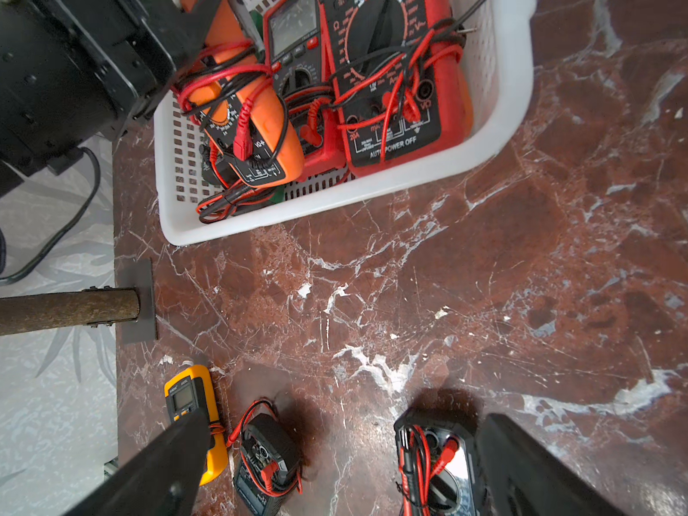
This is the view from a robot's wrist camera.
Could you tell me how far apart the red multimeter at (458,106) and point (191,96) really are?
Answer: 176 mm
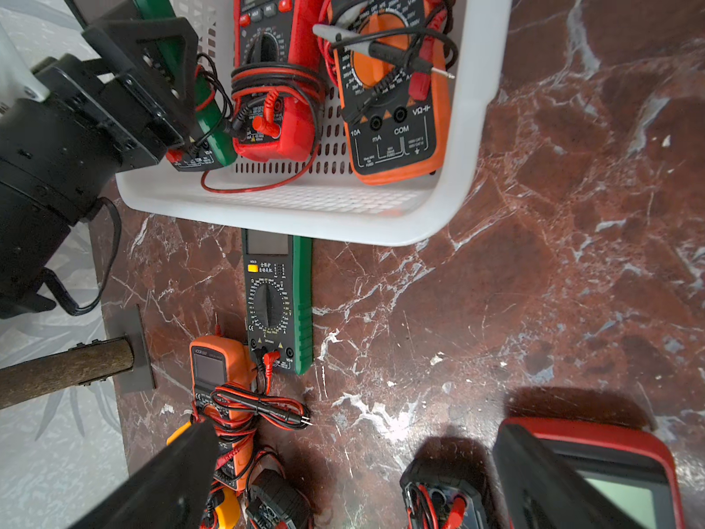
Could you tell me how far apart the red meter at (604,458) and point (410,133) really are?
Answer: 221 mm
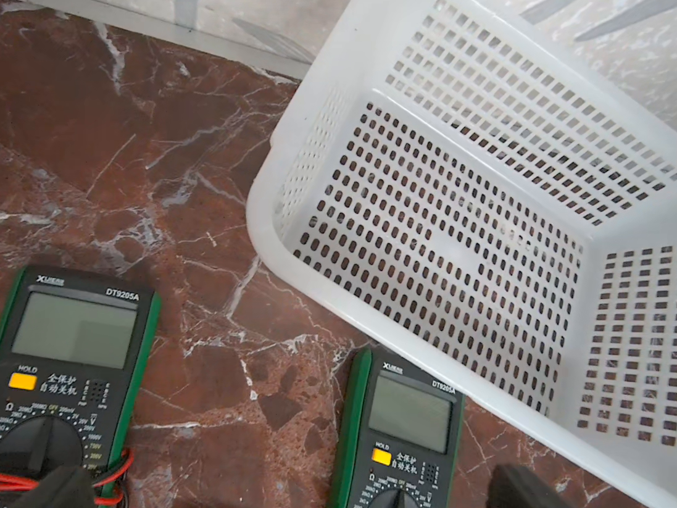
Could you tell me how far apart point (173,468) and the basket at (453,242) really are?
Answer: 281 mm
